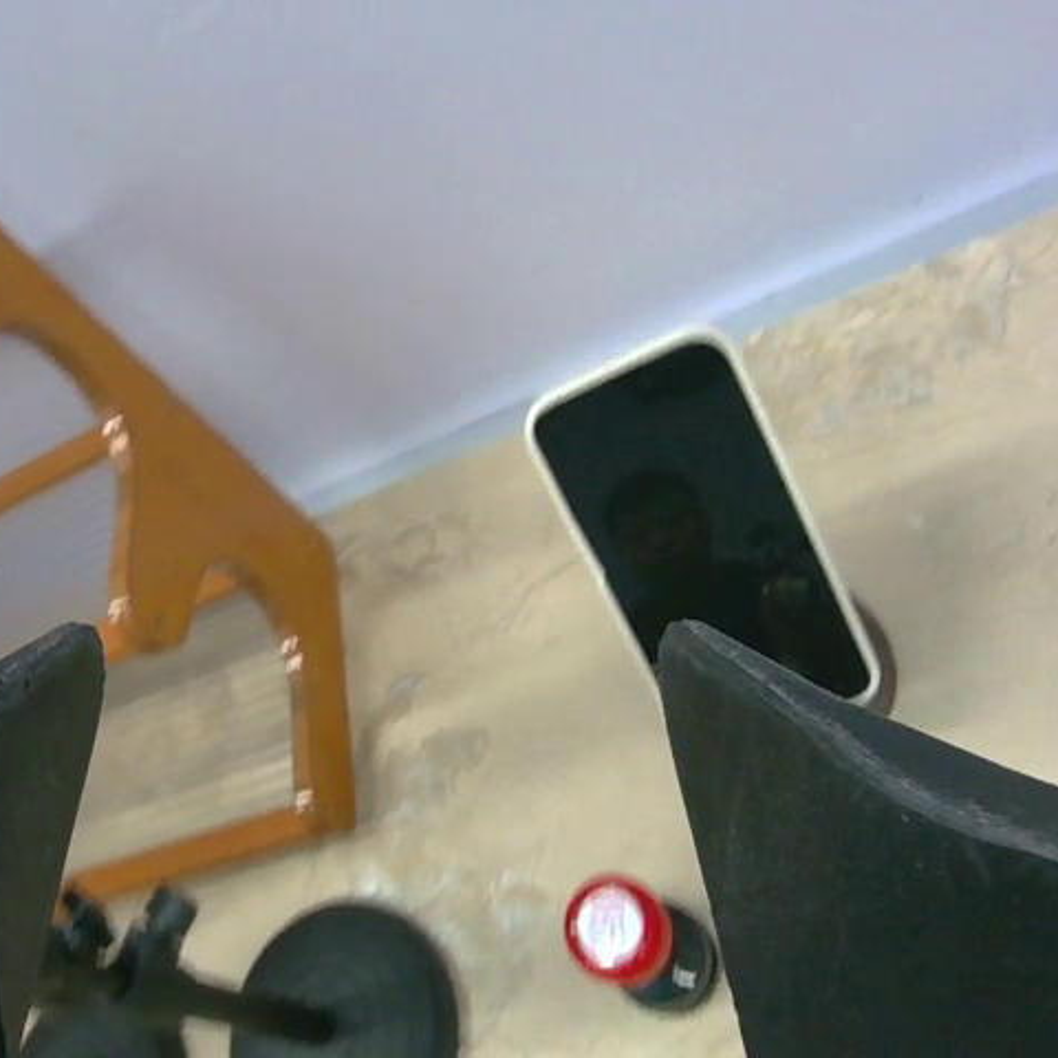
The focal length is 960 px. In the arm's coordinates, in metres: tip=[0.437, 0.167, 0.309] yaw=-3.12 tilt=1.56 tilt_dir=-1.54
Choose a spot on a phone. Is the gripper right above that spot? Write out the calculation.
Phone: pixel (655, 450)
Where the gripper would land: (785, 1011)
Error right in the image ≈ 0.025 m (measured in the arm's xy plane; from this camera angle, the point appears left of the landing spot)
Error up in the image ≈ 0.142 m
Image right, in the arm's axes = (cos(yaw), sin(yaw)) = (cos(-3.12), sin(-3.12)) = (-1.000, -0.022)
Image up, in the arm's axes = (-sin(yaw), cos(yaw)) = (0.022, -1.000)
Move = error right × image right + error up × image up = 0.025 × (-1.000, -0.022) + 0.142 × (0.022, -1.000) = (-0.022, -0.143) m
New position = tip + move = (0.437, 0.167) + (-0.022, -0.143) = (0.415, 0.024) m
Distance to move = √((-0.022)² + (-0.143)²) = 0.145 m
Lined up (within 0.02 m)? 0.145 ≥ 0.02, so no
